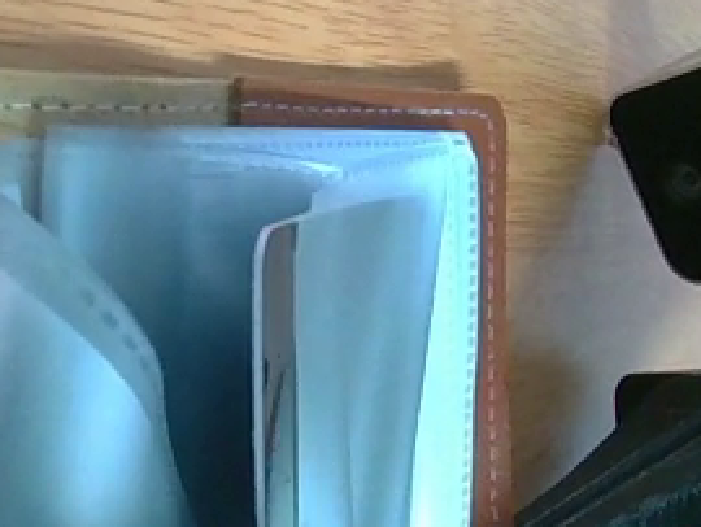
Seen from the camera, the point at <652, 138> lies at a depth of 20.1 centimeters.
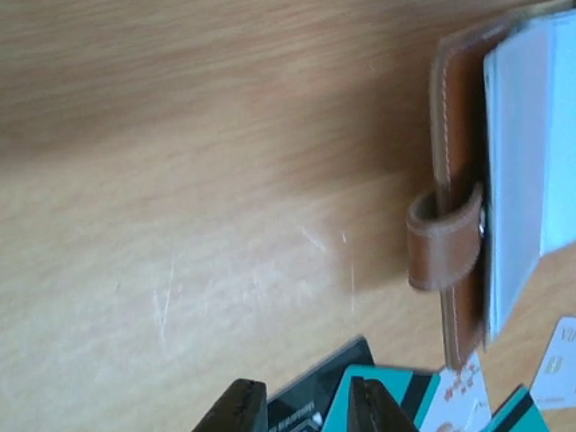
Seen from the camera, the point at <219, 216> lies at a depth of 15.1 centimeters.
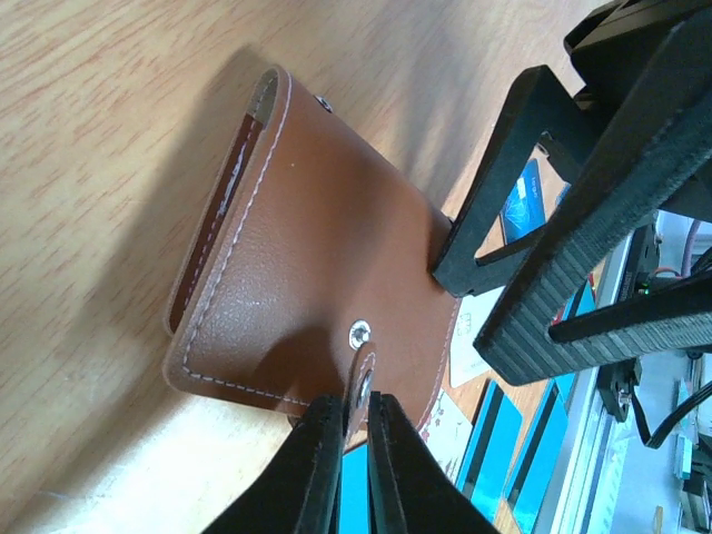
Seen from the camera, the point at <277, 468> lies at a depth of 6.2 centimeters.
